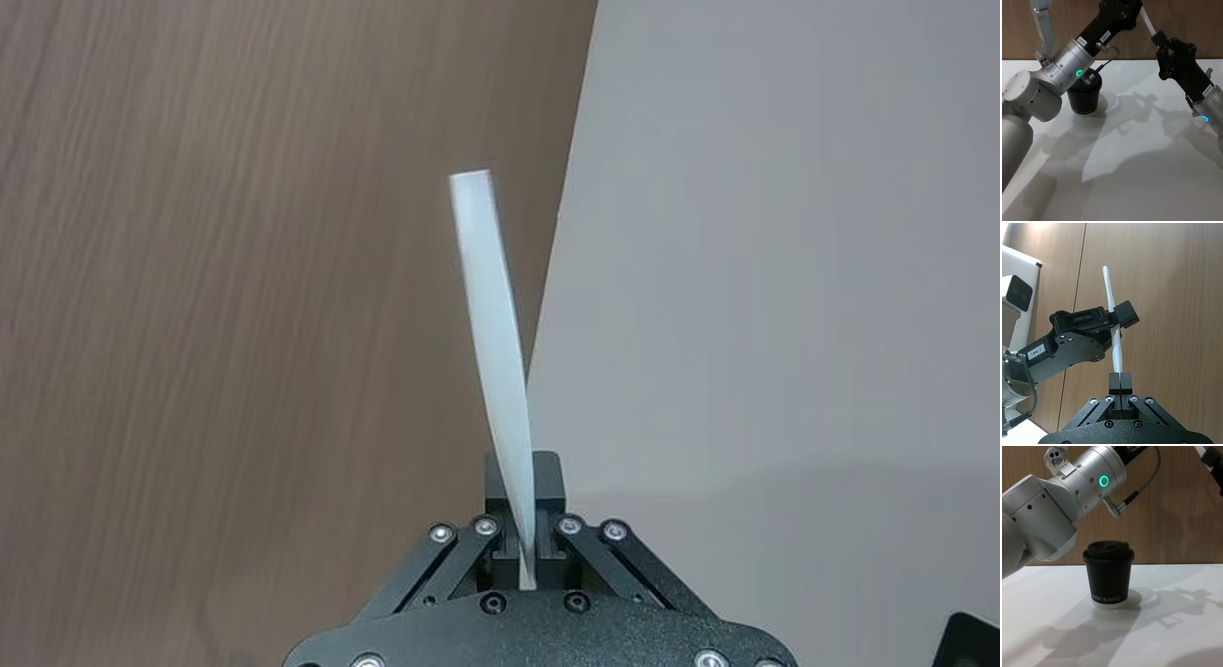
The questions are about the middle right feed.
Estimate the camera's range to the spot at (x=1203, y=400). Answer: From the viewpoint of this photo, the spot at (x=1203, y=400) is 0.320 meters away.
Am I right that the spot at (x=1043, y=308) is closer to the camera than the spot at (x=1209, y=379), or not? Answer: No
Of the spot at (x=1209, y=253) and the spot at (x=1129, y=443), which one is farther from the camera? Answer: Measured from the camera, the farther of the spot at (x=1129, y=443) and the spot at (x=1209, y=253) is the spot at (x=1209, y=253).
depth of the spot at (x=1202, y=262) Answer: The range from the camera to the spot at (x=1202, y=262) is 0.340 meters.
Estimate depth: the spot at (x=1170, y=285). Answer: The photo places the spot at (x=1170, y=285) at a depth of 0.375 meters.
